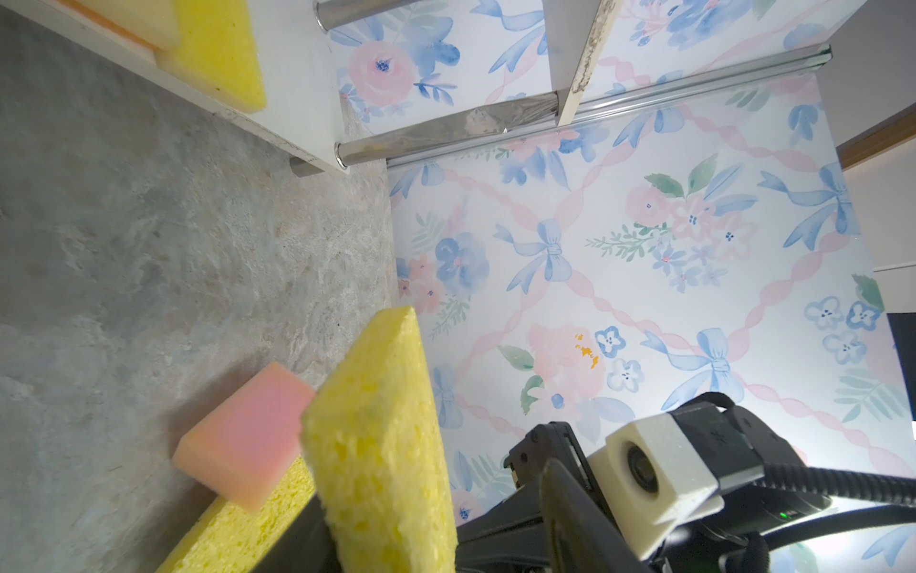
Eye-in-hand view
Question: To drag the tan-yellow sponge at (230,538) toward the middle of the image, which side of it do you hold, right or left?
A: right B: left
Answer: A

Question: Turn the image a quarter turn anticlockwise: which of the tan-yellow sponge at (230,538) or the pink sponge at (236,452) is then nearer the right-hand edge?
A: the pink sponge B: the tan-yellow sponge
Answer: B

